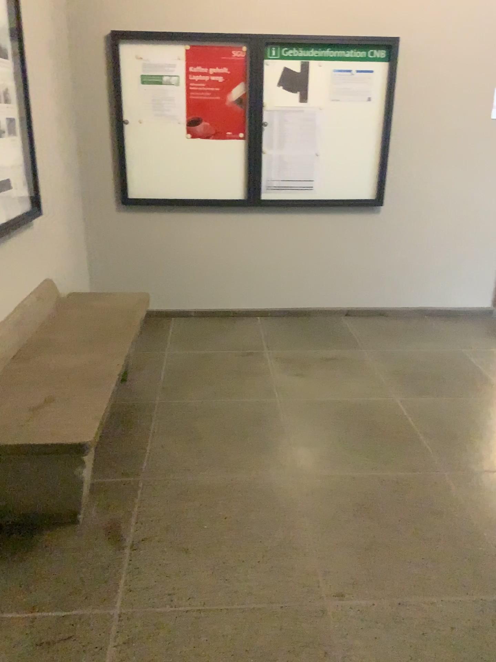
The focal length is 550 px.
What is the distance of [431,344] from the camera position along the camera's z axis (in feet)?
12.7

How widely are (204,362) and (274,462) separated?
1.17 m

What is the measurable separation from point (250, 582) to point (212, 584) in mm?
132

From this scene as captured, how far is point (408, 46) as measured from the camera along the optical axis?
12.4 ft

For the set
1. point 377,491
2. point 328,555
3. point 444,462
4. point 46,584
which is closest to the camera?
point 46,584

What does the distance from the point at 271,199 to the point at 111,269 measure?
133 centimetres

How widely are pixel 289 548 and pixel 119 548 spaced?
2.05 ft

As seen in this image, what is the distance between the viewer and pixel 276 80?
3811 mm

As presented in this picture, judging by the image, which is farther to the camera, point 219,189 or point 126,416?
point 219,189

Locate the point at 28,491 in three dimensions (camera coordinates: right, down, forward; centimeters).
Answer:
(-83, 64, 208)

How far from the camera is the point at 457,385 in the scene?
3275mm

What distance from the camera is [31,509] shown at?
6.96 feet

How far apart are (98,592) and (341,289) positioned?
308 cm

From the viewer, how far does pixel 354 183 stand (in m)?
4.09

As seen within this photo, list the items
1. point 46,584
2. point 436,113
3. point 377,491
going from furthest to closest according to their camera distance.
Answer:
point 436,113
point 377,491
point 46,584

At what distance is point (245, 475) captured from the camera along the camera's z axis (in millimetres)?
2439

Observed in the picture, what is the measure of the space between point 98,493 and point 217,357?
1497 mm

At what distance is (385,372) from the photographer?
11.3 feet

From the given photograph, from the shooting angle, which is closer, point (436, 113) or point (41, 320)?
point (41, 320)

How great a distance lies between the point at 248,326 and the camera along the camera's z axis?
418 centimetres

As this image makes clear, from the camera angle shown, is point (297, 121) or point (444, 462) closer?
point (444, 462)

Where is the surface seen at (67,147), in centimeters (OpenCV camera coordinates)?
(-115, -113, 352)

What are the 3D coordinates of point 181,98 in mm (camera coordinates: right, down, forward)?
(-460, -1565, 3812)
